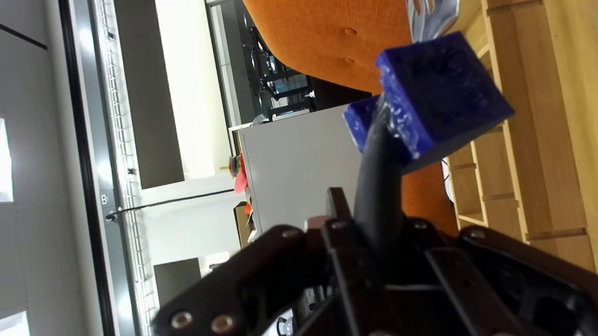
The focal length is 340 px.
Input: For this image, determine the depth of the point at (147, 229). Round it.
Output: 8 ft, roughly.
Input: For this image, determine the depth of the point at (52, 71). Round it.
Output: 8 ft, roughly.
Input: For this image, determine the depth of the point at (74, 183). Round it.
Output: 8 ft, roughly.
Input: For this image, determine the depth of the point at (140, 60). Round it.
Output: 10 ft, roughly.
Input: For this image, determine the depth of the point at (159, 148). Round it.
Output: 9 ft, roughly.
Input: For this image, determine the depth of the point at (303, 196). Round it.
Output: 4 ft, roughly.
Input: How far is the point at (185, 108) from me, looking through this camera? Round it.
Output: It's about 11 ft away.
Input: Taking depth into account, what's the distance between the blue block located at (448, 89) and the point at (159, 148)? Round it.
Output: Looks like 10 ft.
